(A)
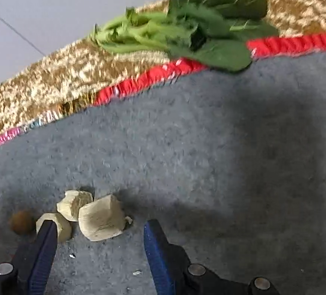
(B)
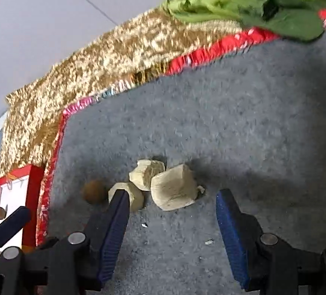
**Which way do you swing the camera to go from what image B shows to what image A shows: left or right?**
Right

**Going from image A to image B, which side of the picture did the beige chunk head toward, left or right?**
Right

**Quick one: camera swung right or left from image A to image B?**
Left

